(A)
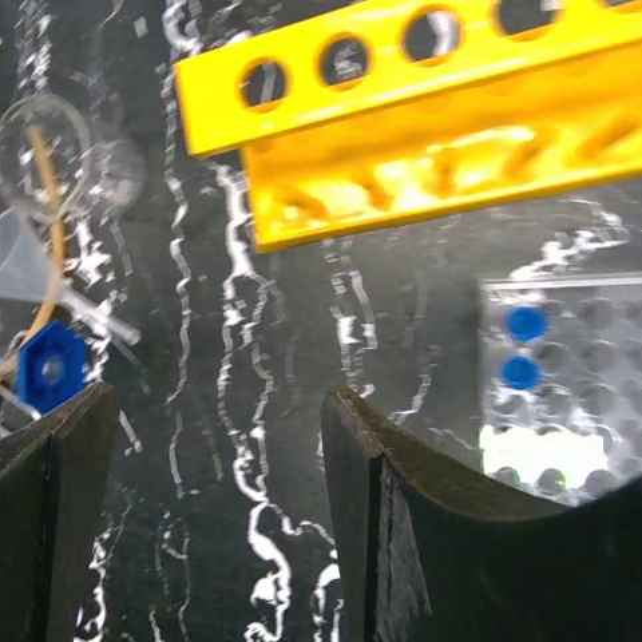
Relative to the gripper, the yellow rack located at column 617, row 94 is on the right.
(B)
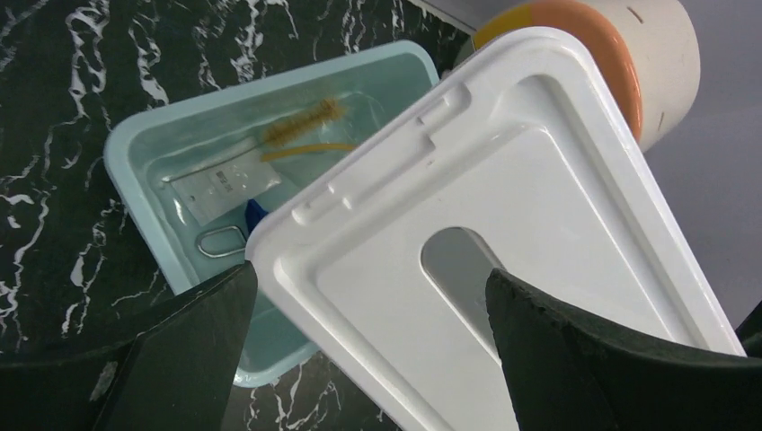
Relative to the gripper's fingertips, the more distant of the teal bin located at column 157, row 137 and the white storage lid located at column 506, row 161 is the teal bin.
